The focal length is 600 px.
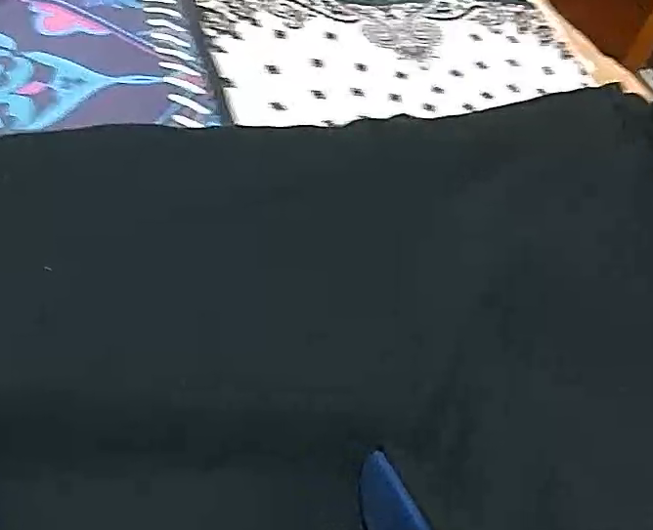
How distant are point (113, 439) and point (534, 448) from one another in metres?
0.108

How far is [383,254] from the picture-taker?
170 mm

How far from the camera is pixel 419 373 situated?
0.152 metres

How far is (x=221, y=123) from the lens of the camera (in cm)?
22.1

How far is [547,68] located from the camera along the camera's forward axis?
0.315m

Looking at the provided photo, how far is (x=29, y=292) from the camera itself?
123mm

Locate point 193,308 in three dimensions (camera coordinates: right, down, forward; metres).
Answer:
(-0.031, 0.010, 0.136)

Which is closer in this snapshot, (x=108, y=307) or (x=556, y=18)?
(x=108, y=307)

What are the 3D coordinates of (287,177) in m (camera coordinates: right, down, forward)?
(-0.011, -0.026, 0.179)

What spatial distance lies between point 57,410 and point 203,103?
0.472 feet

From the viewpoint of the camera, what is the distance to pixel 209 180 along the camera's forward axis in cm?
16.6

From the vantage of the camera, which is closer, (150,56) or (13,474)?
(13,474)

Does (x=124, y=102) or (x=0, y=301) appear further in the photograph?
(x=124, y=102)

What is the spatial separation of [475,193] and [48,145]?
0.460 ft

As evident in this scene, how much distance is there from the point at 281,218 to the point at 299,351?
0.137 feet

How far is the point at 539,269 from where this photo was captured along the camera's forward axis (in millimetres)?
192

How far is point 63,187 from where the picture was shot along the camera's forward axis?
146 millimetres

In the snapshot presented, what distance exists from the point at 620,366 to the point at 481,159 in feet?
0.302

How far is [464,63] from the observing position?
11.68 inches

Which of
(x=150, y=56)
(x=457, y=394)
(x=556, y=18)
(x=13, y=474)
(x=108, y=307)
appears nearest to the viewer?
(x=13, y=474)

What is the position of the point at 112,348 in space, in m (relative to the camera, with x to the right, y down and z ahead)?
(-0.046, 0.018, 0.123)

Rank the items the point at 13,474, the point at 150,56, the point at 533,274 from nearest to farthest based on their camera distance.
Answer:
1. the point at 13,474
2. the point at 533,274
3. the point at 150,56

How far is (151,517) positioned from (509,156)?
189 millimetres
